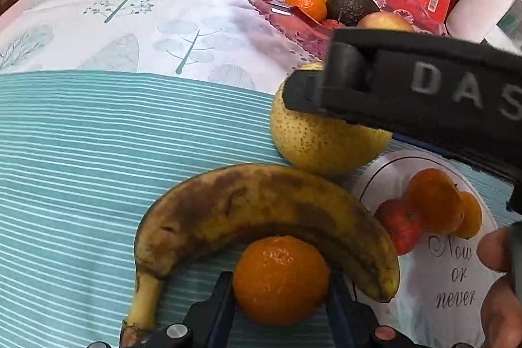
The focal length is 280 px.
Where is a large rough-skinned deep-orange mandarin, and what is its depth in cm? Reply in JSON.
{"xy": [282, 276], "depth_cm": 10.4}
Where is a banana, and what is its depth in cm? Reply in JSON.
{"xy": [250, 201], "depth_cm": 11.7}
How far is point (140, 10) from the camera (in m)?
0.195
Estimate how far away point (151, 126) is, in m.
0.150
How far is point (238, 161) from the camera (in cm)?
15.6
